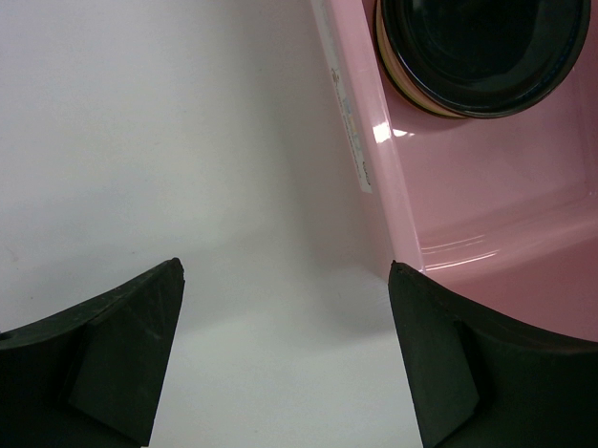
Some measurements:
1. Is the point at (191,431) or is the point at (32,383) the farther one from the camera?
the point at (191,431)
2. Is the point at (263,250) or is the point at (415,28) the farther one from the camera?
the point at (263,250)
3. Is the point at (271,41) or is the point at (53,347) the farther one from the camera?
the point at (271,41)
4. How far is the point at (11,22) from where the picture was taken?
0.288 m
